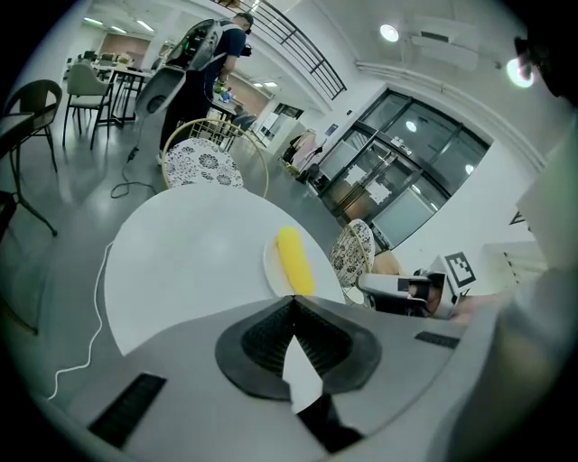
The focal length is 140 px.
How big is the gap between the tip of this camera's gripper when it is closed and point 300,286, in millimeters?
154

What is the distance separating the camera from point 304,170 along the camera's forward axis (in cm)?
394.8

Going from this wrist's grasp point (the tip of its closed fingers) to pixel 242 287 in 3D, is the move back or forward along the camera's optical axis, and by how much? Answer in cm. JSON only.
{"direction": "forward", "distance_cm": 9.7}

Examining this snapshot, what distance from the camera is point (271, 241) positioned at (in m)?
0.332

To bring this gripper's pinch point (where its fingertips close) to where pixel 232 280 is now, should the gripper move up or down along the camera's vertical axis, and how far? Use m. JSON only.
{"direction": "down", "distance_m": 0.027}

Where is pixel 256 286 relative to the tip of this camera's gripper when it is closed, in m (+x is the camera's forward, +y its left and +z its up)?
(0.115, 0.068, -0.044)

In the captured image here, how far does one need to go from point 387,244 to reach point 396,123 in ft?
11.674

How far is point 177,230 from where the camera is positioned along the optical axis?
7.34 inches

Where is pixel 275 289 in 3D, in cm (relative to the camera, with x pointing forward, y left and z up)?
(24.5, 2.9, -11.1)

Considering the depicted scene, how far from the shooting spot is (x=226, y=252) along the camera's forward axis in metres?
0.231

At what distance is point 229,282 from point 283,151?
517.8 cm

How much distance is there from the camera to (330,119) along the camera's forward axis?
145.84 inches

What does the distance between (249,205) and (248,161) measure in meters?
2.891

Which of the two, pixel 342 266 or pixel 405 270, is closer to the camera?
pixel 342 266

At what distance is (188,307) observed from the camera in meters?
0.134

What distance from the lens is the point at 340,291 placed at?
36.4 centimetres

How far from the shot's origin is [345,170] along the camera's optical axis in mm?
3702

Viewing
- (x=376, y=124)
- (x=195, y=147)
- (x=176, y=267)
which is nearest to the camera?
(x=176, y=267)

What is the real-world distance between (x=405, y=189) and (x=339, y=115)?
3.093m

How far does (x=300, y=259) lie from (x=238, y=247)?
0.125 m

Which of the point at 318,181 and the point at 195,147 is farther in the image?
the point at 318,181

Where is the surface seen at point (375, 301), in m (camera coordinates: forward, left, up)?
(0.171, -0.126, -0.106)

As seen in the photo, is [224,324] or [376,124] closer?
[224,324]

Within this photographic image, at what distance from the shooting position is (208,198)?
0.899 feet

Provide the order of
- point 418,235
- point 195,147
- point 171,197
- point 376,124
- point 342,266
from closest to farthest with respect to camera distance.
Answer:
point 171,197 → point 195,147 → point 342,266 → point 418,235 → point 376,124

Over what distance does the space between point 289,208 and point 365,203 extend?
2233 millimetres

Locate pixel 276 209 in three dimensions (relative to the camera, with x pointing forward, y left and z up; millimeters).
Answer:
(440, 45, 68)
